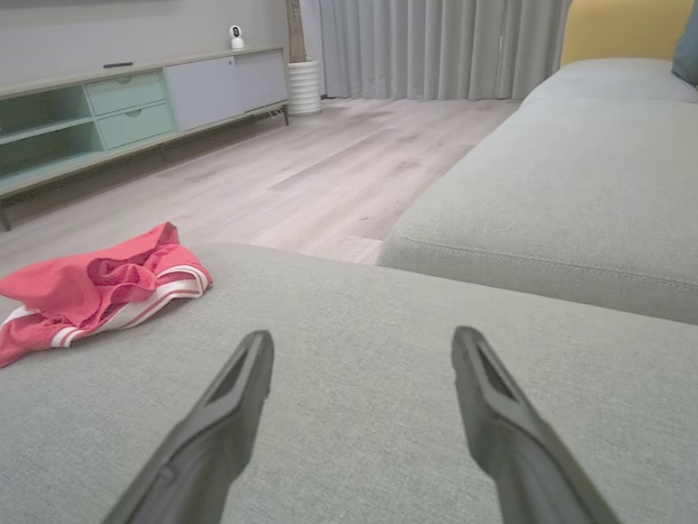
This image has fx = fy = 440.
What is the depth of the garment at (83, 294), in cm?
46.8
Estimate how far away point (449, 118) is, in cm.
300.2
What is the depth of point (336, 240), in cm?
148.0
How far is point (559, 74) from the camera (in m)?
1.914
